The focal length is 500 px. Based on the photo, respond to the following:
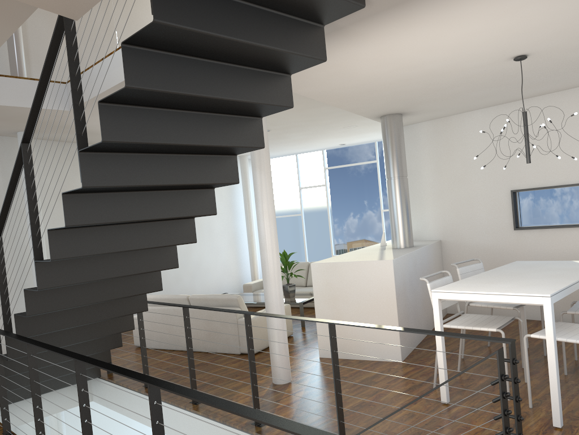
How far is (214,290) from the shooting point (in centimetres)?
821

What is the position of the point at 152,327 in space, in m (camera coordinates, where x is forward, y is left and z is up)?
(5.34, 1.46, -1.03)

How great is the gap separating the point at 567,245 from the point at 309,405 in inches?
121

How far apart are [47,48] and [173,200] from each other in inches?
163

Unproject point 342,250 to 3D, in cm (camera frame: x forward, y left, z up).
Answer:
(911, -97, -35)

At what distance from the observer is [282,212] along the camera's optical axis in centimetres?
965

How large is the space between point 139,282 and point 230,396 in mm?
1070

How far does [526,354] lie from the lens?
299cm

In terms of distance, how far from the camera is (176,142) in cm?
234

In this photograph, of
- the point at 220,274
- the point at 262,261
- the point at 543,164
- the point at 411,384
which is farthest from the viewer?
the point at 220,274

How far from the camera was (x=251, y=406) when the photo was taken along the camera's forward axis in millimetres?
3169

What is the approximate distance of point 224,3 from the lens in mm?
1960

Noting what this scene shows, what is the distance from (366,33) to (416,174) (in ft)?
11.1

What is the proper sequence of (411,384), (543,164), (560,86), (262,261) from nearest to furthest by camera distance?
(411,384), (262,261), (560,86), (543,164)

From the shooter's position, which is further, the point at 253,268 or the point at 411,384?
the point at 253,268

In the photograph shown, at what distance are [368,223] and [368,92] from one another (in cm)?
499

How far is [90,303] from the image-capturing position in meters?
3.26

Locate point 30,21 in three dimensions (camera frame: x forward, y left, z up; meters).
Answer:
(5.66, 2.93, 2.36)

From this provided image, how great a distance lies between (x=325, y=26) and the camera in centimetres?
250

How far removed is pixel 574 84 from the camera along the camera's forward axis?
4.44 metres

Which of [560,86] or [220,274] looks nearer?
[560,86]

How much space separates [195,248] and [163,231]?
191 inches

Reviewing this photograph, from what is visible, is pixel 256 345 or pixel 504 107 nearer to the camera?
pixel 256 345
